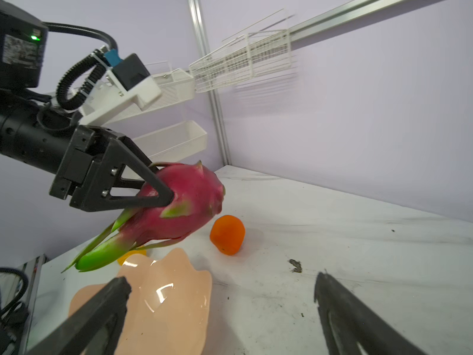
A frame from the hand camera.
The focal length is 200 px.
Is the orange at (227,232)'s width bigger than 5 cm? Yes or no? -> Yes.
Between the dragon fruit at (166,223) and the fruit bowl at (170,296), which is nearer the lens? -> dragon fruit
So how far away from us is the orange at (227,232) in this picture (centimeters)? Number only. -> 41.0
